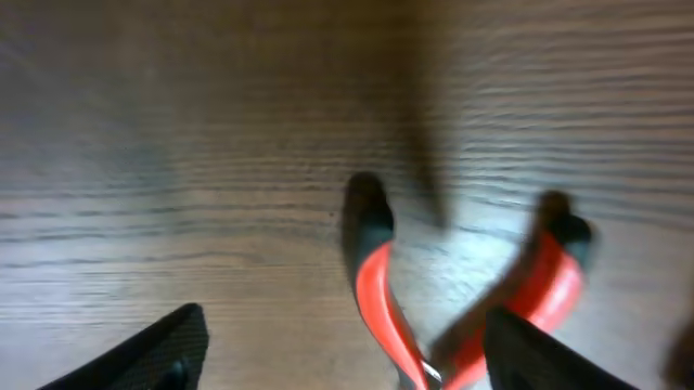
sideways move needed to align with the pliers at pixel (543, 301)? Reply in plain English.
The side-to-side move that centers the gripper on the pliers at pixel (543, 301) is 6.2 centimeters to the right.

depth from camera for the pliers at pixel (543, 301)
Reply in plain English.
Relative to the camera, the pliers at pixel (543, 301) sits at a depth of 10.8 centimeters.

